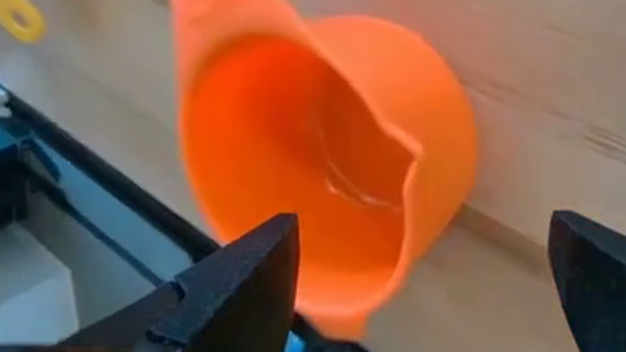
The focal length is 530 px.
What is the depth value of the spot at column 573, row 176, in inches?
The depth is 5.8in.
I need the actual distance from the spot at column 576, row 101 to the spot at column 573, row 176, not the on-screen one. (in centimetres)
My estimate is 2.3cm.
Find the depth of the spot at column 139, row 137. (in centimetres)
Maybe 29.8cm.
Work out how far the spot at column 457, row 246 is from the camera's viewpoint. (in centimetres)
Roughly 18.6cm from the viewpoint.
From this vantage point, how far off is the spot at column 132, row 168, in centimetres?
I'd say 31.5cm.
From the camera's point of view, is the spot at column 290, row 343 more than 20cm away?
Yes
